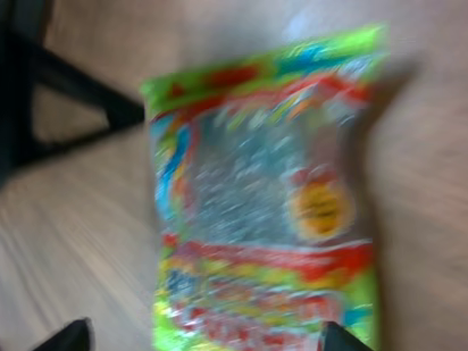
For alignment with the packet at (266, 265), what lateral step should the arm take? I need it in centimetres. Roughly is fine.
Right by 3 centimeters.
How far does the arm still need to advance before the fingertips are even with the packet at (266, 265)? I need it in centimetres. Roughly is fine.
About 8 centimeters.
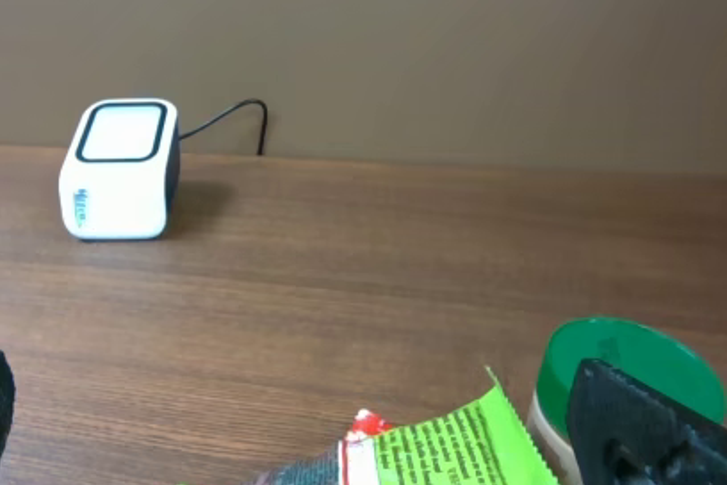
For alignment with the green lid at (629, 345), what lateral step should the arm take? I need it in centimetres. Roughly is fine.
Right by 15 centimeters.
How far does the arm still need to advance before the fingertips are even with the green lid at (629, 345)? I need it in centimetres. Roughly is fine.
About 12 centimeters.
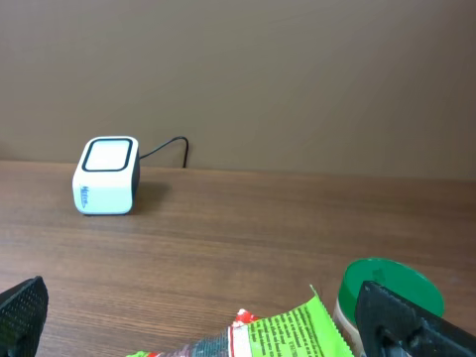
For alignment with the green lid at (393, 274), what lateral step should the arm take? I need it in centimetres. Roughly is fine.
Right by 15 centimeters.
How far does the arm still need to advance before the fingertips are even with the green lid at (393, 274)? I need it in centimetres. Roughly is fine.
About 12 centimeters.
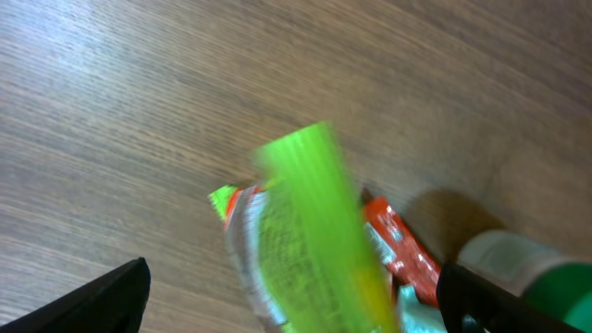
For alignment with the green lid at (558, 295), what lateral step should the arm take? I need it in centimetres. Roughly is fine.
Right by 14 centimeters.
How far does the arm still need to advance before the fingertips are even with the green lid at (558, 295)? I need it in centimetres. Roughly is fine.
About 4 centimeters.
